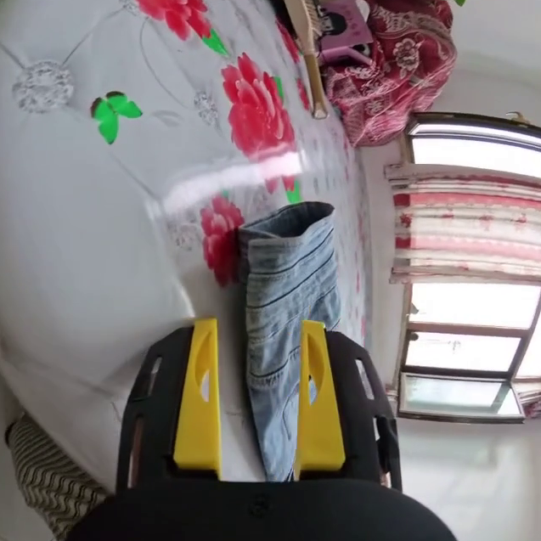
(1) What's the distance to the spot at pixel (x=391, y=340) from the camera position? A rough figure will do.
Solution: Maybe 1.9 m.
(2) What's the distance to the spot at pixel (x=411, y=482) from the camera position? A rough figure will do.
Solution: Maybe 1.3 m.
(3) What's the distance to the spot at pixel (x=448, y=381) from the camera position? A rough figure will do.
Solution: Maybe 1.9 m.
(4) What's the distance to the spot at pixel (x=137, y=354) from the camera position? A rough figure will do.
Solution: Maybe 0.1 m.
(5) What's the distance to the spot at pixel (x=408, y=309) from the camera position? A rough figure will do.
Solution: Maybe 1.9 m.
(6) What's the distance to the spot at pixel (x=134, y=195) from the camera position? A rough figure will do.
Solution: Maybe 0.1 m.
